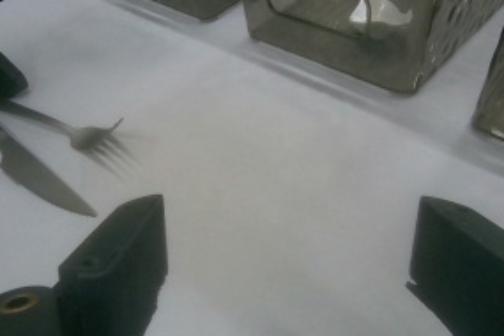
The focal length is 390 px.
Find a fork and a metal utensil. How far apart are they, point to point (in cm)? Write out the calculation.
Fork: pixel (89, 137), depth ≈ 27.5 cm
Metal utensil: pixel (22, 165), depth ≈ 26.8 cm
Gap in the image plane ≈ 4.9 cm
Depth gap = 27.5 - 26.8 = 0.7 cm
Straight-line distance = √(gap in the image plane² + depth gap²) = √(4.9² + 0.7²) = 4.9 cm
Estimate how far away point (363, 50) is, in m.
0.245
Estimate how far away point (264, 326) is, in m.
0.173
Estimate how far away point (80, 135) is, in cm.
27.7
